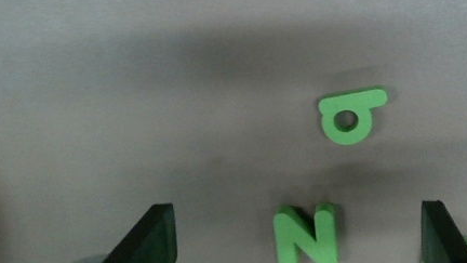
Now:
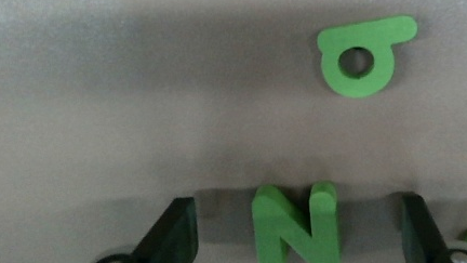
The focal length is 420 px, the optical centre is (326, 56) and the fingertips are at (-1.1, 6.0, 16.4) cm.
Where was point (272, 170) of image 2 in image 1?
[288, 195]
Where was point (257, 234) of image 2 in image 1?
[278, 241]
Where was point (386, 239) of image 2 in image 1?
[371, 245]
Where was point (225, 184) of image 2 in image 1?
[254, 205]
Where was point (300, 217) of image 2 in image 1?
[308, 228]
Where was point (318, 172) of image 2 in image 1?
[321, 196]
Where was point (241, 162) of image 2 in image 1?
[264, 189]
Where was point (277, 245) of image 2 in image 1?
[292, 249]
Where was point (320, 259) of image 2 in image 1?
[323, 258]
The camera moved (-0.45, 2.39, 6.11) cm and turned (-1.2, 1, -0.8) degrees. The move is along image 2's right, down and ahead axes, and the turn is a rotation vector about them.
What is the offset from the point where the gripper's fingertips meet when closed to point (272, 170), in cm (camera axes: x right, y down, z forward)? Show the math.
In image 1: (288, 195)
Lens distortion: small
Without the rotation = (288, 195) rotated by (1.2, -1, 0.8) degrees = (279, 185)
Disparity in y = 185 - 170 = 15 px
Pixels from centre = 185 - 56 = 129 px
Depth = (focal length * move down - pixels from centre * move ahead) / disparity = (420 * 2.39 - 129 * 6.11) / 15 = (1003.8 - 788.19) / 15 = 215.61 / 15 = 14.4 cm
Right of the camera = (x - centre x) * depth / focal length = (272 - 326) * 14.4 / 420 = -1.9 cm
Down from the camera = (y - centre y) * depth / focal length = (170 - 56) * 14.4 / 420 = 3.9 cm
Offset = (right, down, depth) - fingertips = (-1.9, 3.9, 14.4) - (-1.1, 6.0, 16.4) = (-0.8, -2.1, -2.0) cm
Is that point where the fingertips would close? no
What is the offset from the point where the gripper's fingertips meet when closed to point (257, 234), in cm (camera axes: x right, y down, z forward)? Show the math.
In image 1: (278, 241)
Lens distortion: small, but the parallax is too slight for a reliable depth
Depth by eye ~ 14.4 cm
Right of the camera = (x - centre x) * depth / focal length = (257 - 326) * 14.4 / 420 = -2.4 cm
Down from the camera = (y - centre y) * depth / focal length = (234 - 56) * 14.4 / 420 = 6.1 cm
Offset = (right, down, depth) - fingertips = (-2.4, 6.1, 14.4) - (-1.1, 6.0, 16.4) = (-1.3, 0.1, -2.0) cm
Is that point where the fingertips would close? yes
